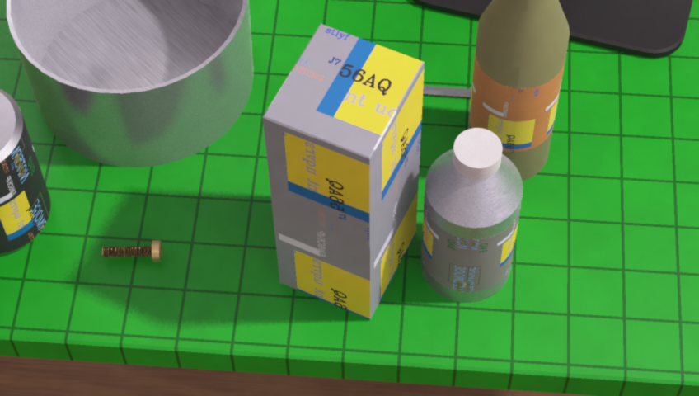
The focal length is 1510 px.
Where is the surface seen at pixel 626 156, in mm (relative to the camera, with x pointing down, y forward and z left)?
(-30, 1101, -202)

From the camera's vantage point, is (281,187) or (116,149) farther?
(116,149)

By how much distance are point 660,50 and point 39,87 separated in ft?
1.508

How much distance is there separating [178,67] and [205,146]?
2.95 inches

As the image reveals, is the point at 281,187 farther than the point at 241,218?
No

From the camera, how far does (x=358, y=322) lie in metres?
1.032

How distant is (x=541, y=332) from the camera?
1.026 meters

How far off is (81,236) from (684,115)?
0.449 m

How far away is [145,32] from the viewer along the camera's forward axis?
3.812ft

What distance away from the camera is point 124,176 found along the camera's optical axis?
3.600ft

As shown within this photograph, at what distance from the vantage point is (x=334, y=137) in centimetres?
87.1

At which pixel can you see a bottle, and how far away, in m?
(470, 218), 0.952 m

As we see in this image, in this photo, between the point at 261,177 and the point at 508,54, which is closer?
the point at 508,54

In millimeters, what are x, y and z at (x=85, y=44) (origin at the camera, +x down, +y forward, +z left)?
(-117, 1156, 202)

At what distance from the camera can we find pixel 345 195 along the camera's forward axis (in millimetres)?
910

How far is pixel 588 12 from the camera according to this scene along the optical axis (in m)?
1.159

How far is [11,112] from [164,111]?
10.8cm

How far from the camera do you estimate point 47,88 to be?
41.25 inches
